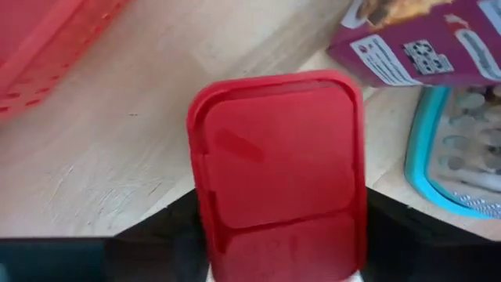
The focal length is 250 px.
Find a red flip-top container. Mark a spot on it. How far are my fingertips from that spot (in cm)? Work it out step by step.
Where the fingertips would meet: pixel (276, 185), depth ≈ 10.9 cm
Red flip-top container: pixel (279, 169), depth ≈ 6.7 cm
Ahead = object depth − fingertip depth = 6.7 − 10.9 = -4.2 cm
Right of the fingertips ≈ -0.3 cm
Down from the fingertips ≈ -1.1 cm
Total distance = √(ahead² + right² + down²) = √((-4.2)² + (-0.3)² + (-1.1)²) = 4.4 cm
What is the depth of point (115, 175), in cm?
13.7
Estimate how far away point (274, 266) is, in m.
0.07
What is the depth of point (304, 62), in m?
0.15
